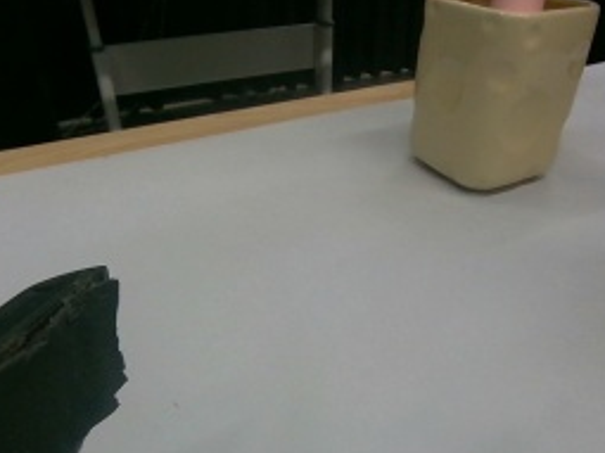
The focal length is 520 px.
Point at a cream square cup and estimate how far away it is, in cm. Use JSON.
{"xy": [501, 60], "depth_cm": 28.8}
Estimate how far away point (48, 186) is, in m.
0.344
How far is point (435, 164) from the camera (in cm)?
35.4
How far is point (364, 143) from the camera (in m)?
0.407
